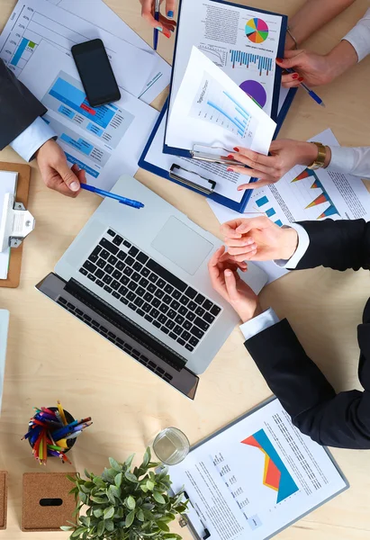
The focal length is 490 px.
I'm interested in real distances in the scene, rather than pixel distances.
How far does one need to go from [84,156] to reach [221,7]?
0.43 meters

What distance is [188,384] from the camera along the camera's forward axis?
3.34 ft

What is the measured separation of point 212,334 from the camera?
1.04 meters

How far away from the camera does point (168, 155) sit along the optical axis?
107 centimetres

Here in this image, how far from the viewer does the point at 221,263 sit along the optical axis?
104 centimetres

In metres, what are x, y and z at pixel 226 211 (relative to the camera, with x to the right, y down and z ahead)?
(0.09, -0.13, 1.08)

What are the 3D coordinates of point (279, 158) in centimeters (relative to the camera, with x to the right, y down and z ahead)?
(20, -23, 102)

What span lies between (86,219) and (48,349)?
11.4 inches

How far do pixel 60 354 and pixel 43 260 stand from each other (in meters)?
0.20

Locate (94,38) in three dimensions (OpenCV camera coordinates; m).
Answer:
(-0.20, -0.51, 1.09)

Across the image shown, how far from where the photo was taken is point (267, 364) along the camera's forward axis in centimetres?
102

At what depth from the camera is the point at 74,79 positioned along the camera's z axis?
1.08 metres

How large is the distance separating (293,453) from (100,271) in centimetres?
56

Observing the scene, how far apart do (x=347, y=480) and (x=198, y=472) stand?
319 millimetres

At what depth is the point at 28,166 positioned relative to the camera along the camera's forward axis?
1.05 metres

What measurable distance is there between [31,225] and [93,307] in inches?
8.2

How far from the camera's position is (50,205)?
1.06 m

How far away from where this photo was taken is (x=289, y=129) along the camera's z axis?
110 centimetres
